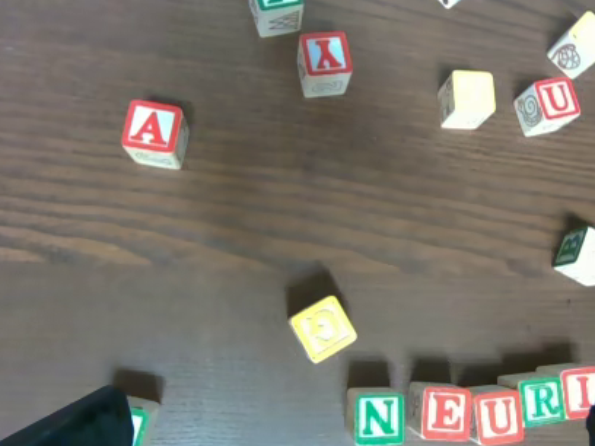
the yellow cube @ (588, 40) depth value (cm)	34.8
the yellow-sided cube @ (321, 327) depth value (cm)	27.9
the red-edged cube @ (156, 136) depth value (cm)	27.7
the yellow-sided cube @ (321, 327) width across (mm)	31
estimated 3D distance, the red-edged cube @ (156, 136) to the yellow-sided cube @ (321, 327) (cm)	14.8
